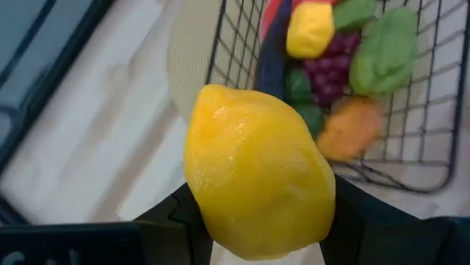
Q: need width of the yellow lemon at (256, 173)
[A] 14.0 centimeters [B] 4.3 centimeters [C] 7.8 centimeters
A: [B] 4.3 centimeters
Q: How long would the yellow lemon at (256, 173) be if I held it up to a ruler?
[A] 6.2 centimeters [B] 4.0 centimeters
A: [A] 6.2 centimeters
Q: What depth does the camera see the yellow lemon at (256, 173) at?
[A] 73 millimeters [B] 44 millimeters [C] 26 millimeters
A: [A] 73 millimeters
